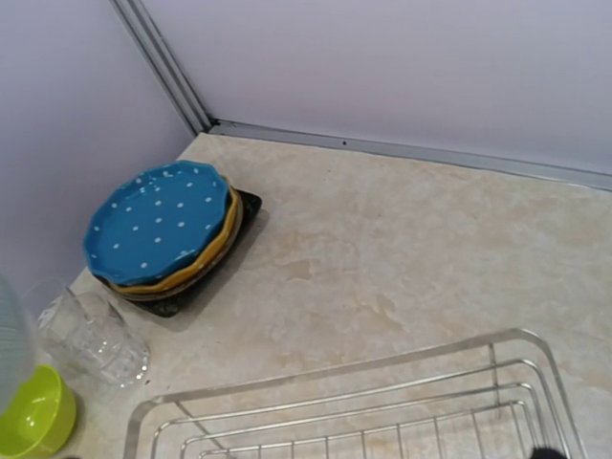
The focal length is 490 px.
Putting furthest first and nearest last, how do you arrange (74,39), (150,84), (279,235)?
(150,84)
(74,39)
(279,235)

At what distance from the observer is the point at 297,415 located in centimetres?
42.9

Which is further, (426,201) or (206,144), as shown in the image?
(206,144)

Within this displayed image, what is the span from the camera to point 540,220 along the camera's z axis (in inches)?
18.58

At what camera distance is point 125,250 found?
57.8 cm

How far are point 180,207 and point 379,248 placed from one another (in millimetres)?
253

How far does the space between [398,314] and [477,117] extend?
0.253 meters

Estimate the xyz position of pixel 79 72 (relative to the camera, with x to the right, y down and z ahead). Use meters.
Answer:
(-0.326, -0.232, 0.664)

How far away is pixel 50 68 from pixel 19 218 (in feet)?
0.713

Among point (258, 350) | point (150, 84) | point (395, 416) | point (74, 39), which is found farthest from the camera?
point (150, 84)

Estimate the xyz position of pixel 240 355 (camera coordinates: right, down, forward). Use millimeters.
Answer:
(-63, 130, 495)

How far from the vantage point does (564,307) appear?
15.91 inches

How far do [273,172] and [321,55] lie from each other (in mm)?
172

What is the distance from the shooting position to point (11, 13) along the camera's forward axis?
0.563 m

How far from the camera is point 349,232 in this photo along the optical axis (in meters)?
0.552

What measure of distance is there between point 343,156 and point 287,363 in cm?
29.6

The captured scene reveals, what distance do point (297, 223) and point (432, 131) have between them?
0.676 feet

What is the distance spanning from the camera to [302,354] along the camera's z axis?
0.470m

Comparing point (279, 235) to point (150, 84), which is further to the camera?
point (150, 84)

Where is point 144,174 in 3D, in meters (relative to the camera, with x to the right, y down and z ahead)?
(-0.215, -0.076, 0.650)

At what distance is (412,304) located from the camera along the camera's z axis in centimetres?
46.4

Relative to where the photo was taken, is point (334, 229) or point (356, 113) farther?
point (356, 113)

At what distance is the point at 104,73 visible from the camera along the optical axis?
27.43 inches
